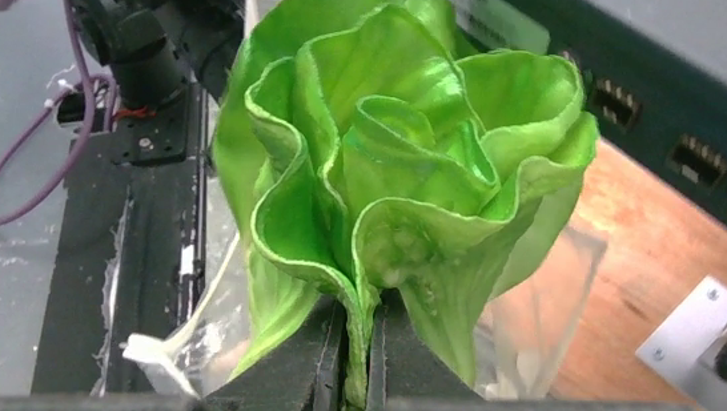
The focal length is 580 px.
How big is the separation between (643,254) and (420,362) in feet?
1.413

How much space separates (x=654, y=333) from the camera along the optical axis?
41.6 cm

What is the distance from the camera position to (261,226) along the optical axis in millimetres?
114

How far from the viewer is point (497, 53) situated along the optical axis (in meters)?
0.149

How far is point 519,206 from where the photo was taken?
121mm

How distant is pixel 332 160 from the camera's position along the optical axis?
119 mm

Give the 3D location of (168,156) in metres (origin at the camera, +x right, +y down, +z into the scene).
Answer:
(-0.186, -0.047, 0.562)

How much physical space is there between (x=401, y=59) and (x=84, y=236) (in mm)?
451

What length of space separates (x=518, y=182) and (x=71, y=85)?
24.95 inches

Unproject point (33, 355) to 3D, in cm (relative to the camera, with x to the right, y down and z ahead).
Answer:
(-25.2, 11.6, 44.6)

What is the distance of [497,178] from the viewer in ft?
0.394

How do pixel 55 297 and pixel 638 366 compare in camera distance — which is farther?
pixel 55 297

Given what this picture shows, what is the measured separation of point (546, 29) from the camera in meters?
0.180

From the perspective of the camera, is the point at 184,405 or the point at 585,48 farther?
the point at 585,48

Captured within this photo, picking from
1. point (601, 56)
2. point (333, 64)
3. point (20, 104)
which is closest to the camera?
point (333, 64)

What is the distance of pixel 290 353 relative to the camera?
9.8 centimetres

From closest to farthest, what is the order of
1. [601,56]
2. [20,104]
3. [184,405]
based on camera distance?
[184,405]
[601,56]
[20,104]

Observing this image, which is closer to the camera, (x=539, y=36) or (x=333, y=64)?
(x=333, y=64)

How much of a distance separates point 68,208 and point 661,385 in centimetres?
51.5

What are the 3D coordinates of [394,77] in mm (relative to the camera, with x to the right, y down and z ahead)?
(8, -32, 146)

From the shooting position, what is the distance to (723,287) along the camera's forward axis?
1.427ft

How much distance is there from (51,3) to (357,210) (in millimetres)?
784

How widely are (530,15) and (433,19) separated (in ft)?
0.146
